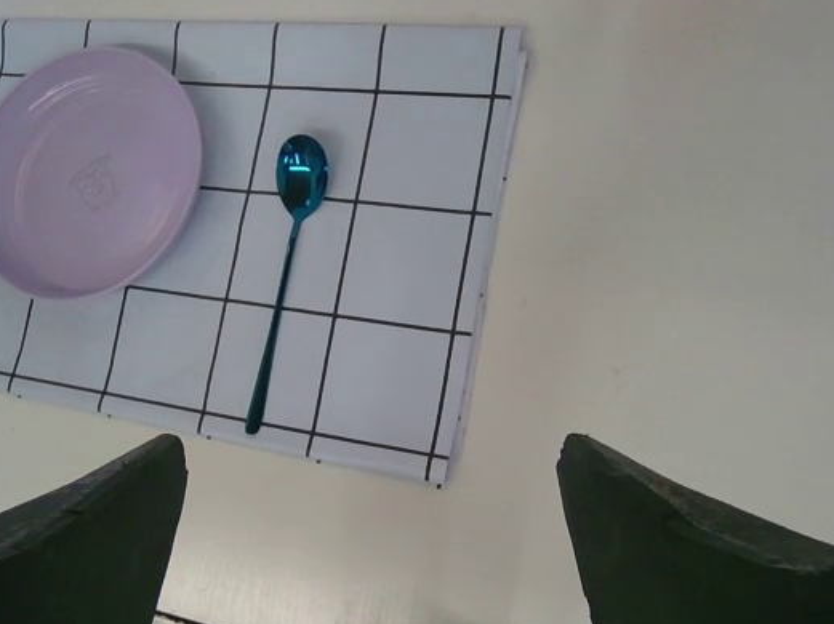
Question: How far does the camera sit from the plate at column 87, row 168?
A) 79.9 inches
B) 39.1 inches
C) 9.3 inches
D) 19.1 inches
Answer: D

Question: how far is the gridded placemat at column 410, row 104 off the gripper centerline, left or right?
A) right: 1.1 inches
B) left: 1.1 inches
Answer: A

Question: Estimate how far from the lens the spoon at column 303, row 167 is.
A) 9.9 inches
B) 27.5 inches
C) 45.8 inches
D) 16.5 inches
Answer: D

Question: In the approach direction, what's the distance between the fingertips and the gridded placemat at column 410, row 104?
A) 13.4 inches
B) 43.3 inches
C) 24.1 inches
Answer: A

Question: What direction, left or right, puts the gripper in line with the plate at column 87, row 168?
A) left
B) right
Answer: A

